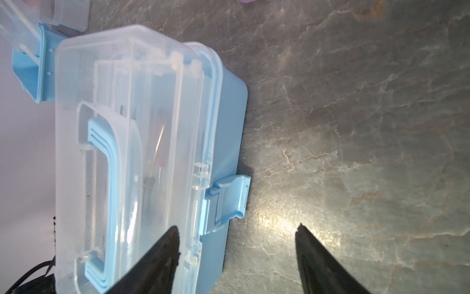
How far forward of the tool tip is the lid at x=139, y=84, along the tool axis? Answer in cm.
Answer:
Roughly 4.0 cm.
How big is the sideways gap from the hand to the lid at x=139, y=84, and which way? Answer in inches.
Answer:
Should be 2.3 in to the left.
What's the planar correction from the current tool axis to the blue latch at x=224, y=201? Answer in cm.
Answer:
Shift 1.3 cm to the left and 4.0 cm down.
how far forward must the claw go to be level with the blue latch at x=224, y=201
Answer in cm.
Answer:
About 6.7 cm along the axis.
